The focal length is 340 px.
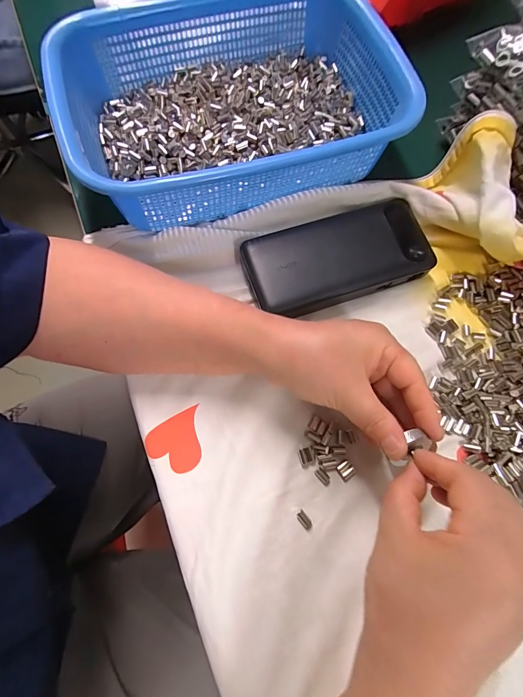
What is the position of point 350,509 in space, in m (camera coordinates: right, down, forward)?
(0.064, 0.116, 0.245)

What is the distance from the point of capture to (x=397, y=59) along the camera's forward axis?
283 millimetres

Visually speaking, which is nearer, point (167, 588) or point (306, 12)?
point (306, 12)

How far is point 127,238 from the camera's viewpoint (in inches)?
11.79

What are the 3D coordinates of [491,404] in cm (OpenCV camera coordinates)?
(17.7, 4.3, 26.2)

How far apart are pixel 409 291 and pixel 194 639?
1.355ft

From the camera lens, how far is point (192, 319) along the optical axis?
0.734ft

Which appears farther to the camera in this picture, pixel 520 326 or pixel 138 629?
pixel 138 629

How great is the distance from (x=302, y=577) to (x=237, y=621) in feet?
0.17

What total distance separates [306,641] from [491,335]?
0.27 meters

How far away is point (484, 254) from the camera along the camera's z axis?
31.1cm

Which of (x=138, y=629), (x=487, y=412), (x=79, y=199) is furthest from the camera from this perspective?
(x=138, y=629)

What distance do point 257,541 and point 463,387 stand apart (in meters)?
0.20

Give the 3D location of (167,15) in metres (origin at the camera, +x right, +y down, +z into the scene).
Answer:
(-0.086, -0.304, 0.310)

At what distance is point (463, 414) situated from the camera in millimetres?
264

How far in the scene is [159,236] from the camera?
297 mm

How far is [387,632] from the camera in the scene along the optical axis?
15.5 centimetres

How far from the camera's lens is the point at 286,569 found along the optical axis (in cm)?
23.2

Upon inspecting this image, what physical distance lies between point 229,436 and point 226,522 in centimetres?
5.9

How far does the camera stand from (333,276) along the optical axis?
0.917ft

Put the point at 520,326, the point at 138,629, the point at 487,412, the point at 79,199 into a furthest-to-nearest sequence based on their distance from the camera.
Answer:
the point at 138,629 > the point at 79,199 > the point at 520,326 > the point at 487,412

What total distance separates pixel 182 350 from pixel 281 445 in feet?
0.33

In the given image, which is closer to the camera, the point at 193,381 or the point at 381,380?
the point at 381,380
